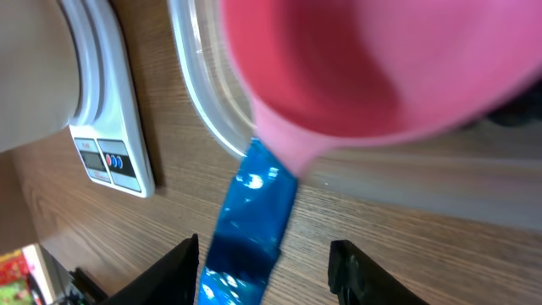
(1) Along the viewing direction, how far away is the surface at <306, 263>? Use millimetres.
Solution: 181 millimetres
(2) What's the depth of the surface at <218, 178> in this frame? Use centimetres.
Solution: 21.6 centimetres
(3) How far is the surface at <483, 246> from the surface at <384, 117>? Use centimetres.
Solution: 6.9 centimetres
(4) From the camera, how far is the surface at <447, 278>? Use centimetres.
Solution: 12.8 centimetres
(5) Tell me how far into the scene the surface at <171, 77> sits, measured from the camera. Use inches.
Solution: 8.8 inches
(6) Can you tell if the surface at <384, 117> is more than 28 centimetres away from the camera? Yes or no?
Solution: no
